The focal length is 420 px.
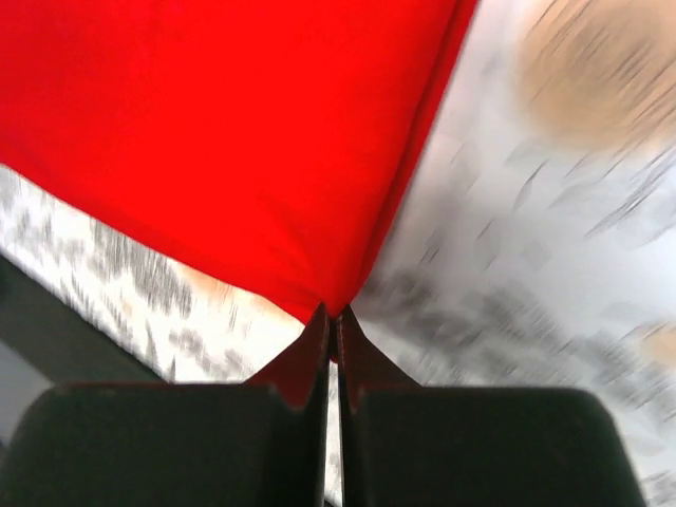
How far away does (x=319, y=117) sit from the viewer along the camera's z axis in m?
0.129

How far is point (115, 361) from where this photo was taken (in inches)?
11.66

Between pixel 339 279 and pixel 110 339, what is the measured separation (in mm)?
217

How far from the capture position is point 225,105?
0.143 meters

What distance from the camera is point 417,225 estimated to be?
0.137m

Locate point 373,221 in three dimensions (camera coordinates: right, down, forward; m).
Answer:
(0.012, -0.012, 0.138)

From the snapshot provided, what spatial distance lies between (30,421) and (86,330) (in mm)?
315

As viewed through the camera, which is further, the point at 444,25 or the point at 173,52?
the point at 173,52

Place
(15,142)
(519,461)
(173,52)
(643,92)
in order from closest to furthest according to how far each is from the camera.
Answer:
(519,461)
(643,92)
(173,52)
(15,142)

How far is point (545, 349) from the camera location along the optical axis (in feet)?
0.433

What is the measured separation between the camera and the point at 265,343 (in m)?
0.202

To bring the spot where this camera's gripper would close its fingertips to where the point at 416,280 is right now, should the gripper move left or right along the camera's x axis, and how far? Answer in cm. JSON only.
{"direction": "right", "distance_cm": 2.9}

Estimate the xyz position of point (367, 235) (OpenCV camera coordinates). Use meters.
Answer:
(0.010, -0.008, 0.141)

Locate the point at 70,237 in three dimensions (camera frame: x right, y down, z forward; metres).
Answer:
(-0.167, -0.013, 0.255)

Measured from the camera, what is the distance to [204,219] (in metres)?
0.169

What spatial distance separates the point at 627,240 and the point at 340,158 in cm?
8.4

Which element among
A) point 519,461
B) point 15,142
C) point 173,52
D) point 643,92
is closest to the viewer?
point 519,461

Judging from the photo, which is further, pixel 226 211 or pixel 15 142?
pixel 15 142

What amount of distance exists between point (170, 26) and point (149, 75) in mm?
21

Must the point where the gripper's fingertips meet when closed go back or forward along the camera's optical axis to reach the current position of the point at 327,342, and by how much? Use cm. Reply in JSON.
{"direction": "back", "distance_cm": 4.0}

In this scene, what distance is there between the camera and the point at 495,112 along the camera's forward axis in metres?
0.112

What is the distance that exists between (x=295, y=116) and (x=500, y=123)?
0.202 feet

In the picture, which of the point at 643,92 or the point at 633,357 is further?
the point at 633,357

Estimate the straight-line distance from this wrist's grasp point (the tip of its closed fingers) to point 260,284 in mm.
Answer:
38

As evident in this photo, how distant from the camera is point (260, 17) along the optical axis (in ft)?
0.409

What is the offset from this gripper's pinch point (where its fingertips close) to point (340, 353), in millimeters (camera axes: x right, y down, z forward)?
(2, 4, -50)
